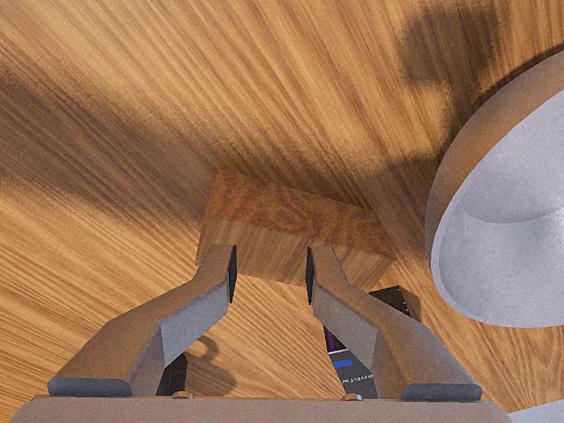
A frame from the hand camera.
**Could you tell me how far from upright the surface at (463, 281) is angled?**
about 21 deg

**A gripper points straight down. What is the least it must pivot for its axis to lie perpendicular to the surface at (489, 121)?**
about 73 deg

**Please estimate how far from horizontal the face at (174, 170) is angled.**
about 0 deg

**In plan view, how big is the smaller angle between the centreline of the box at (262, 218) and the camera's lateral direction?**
about 21 deg

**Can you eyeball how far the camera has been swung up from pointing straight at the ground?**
about 39 deg

